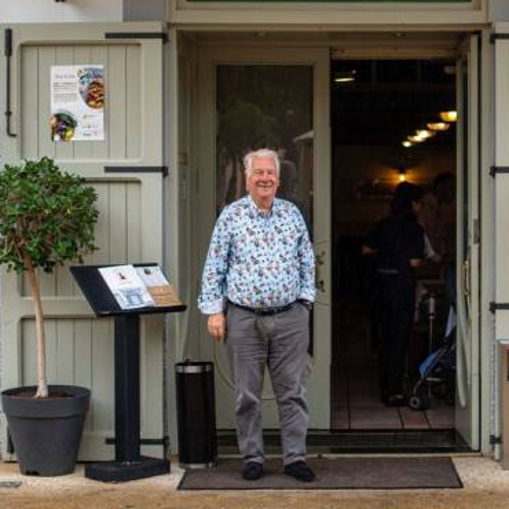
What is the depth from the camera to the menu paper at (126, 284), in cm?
738.3
